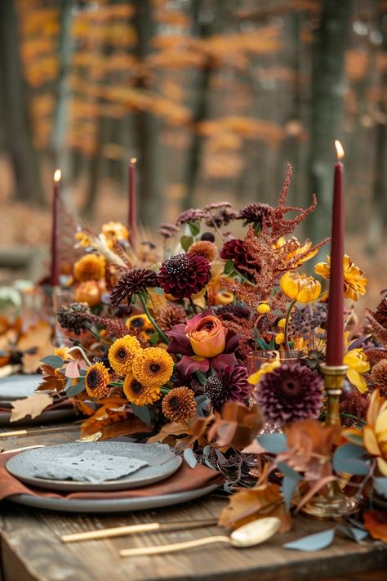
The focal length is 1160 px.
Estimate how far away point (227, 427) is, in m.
1.370
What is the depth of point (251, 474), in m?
1.509
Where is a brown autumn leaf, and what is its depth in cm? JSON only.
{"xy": [255, 507], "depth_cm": 135.6}
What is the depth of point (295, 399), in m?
1.339
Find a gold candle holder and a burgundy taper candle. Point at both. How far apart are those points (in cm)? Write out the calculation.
Gold candle holder: at (334, 492), depth ≈ 138.6 cm
Burgundy taper candle: at (336, 271), depth ≈ 134.0 cm
Difference in the image plane ≈ 26.3 cm
Depth difference = 138.6 - 134.0 = 4.6 cm
Distance = √(difference in the image plane² + depth difference²) = √(26.3² + 4.6²) = 26.7 cm
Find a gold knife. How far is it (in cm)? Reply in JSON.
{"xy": [137, 529], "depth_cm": 134.9}
